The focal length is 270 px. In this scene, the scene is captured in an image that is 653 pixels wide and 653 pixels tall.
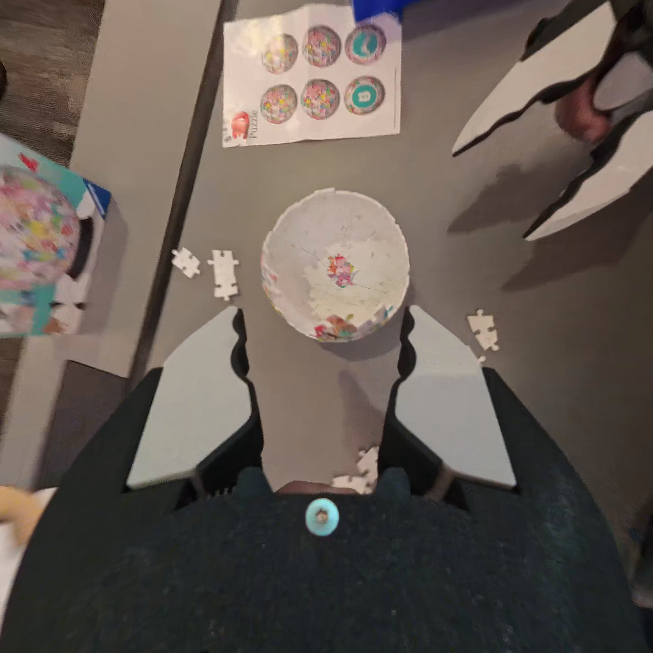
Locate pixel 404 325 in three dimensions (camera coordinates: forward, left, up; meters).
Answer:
(0.118, -0.033, 0.001)

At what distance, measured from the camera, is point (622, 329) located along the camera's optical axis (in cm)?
27.9

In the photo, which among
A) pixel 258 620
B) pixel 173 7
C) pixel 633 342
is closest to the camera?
pixel 258 620

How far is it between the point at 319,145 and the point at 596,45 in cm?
23.5

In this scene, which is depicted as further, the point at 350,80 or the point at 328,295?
the point at 350,80

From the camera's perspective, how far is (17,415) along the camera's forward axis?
0.370m

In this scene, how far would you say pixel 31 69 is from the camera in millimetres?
1128

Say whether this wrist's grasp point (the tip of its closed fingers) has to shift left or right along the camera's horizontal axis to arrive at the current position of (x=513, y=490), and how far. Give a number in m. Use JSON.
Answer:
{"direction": "right", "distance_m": 0.040}

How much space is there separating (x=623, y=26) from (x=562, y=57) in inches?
1.45

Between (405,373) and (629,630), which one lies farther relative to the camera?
(405,373)

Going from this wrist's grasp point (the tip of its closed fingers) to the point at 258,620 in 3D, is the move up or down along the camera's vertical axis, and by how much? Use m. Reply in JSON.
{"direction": "down", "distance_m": 0.051}

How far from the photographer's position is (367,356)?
1.025 ft

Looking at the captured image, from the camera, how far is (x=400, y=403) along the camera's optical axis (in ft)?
0.247

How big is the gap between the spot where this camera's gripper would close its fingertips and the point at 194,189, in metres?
0.301

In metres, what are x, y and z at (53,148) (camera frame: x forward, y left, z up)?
(1.117, 1.113, 0.726)

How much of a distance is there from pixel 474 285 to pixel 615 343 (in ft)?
0.490

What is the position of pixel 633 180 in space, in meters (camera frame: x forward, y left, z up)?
(0.167, -0.187, 0.089)

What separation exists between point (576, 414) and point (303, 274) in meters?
0.317

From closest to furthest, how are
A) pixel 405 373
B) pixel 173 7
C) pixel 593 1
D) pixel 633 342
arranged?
pixel 405 373
pixel 593 1
pixel 633 342
pixel 173 7

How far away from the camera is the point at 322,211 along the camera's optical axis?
24.3 centimetres

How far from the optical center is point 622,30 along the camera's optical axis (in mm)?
161

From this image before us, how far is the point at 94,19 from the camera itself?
1092 mm

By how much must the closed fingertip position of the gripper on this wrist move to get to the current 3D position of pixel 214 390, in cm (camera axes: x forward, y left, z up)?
(-6.4, 3.1, -2.8)

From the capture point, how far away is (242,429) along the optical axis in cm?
6.9

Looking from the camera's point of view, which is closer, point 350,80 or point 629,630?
point 629,630

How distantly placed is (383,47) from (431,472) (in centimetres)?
42.5

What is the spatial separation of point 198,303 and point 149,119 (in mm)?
242
